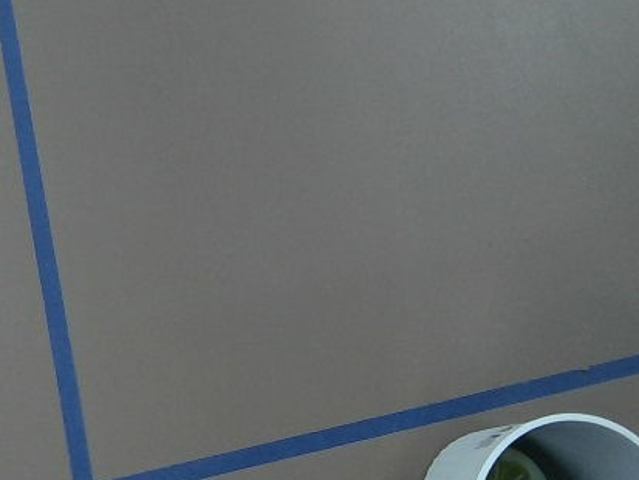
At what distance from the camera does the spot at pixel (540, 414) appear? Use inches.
15.0 inches

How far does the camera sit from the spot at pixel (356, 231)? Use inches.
15.7 inches

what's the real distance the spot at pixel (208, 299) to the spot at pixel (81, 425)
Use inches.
3.6 inches

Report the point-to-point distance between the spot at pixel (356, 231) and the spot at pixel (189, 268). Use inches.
3.7 inches

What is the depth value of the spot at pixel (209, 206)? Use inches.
15.5 inches

